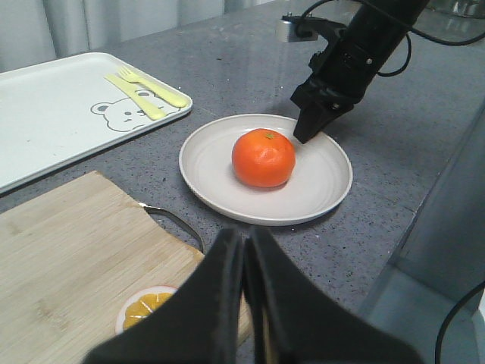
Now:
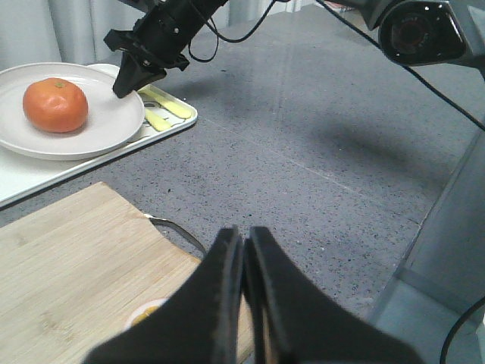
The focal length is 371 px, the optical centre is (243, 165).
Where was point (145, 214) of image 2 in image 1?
[139, 203]
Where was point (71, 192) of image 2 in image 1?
[65, 182]
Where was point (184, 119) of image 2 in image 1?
[179, 108]
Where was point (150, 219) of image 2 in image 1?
[145, 208]
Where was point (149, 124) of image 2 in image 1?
[144, 113]
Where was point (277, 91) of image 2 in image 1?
[273, 79]
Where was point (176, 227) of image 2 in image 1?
[172, 215]
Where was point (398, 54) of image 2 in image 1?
moved
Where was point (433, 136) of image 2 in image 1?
[429, 125]
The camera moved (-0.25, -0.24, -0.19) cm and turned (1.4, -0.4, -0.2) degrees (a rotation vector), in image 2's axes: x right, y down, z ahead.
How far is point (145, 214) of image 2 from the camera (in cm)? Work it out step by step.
Match in image 1: (139, 203)
Lens distortion: small
Corrected for the turn = (139, 203) rotated by (-1.4, 0.4, 0.2) degrees = (141, 212)
Shift in x = 141 - 145 = -4 px, too small to triangulate
Estimated depth ≈ 38.8 cm
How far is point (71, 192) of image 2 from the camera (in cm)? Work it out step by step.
Match in image 1: (65, 182)
Lens distortion: small
Corrected for the turn = (65, 182) rotated by (-1.4, 0.4, 0.2) degrees = (68, 190)
Shift in x = 68 - 71 = -3 px, too small to triangulate
Estimated depth ≈ 41.8 cm
